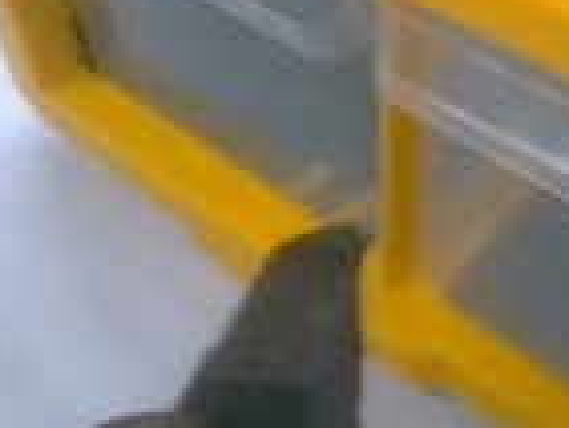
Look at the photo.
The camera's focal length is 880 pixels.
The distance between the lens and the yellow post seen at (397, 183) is 182 mm.
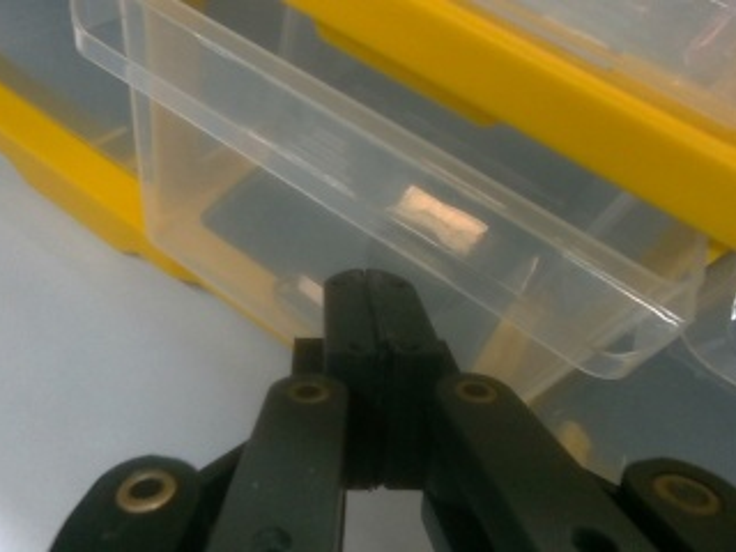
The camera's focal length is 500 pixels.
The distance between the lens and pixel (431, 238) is 81 mm.
